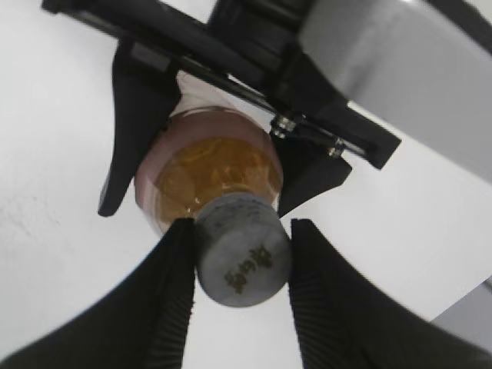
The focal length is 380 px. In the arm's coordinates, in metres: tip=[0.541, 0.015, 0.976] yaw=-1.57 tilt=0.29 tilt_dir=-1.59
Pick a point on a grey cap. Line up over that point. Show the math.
Grey cap: at (244, 262)
Spot straight below the gripper: (244, 248)
Gap right in the image ≈ -0.005 m
Gap up in the image ≈ 0.008 m, after correcting for the viewing angle (in raw pixels, the point is below the landing spot)
Image right, in the arm's axes = (cos(yaw), sin(yaw)) = (cos(-1.57), sin(-1.57)) = (0.001, -1.000)
Image up, in the arm's axes = (-sin(yaw), cos(yaw)) = (1.000, 0.001)
Move = gap right × image right + gap up × image up = -0.005 × (0.001, -1.000) + 0.008 × (1.000, 0.001) = (0.008, 0.005) m
New position = tip + move = (0.541, 0.015) + (0.008, 0.005) = (0.549, 0.020) m
Length of the move = √(0.008² + 0.005²) = 0.009 m
Lined up before the move (within 0.02 m)? 0.009 < 0.02, so yes
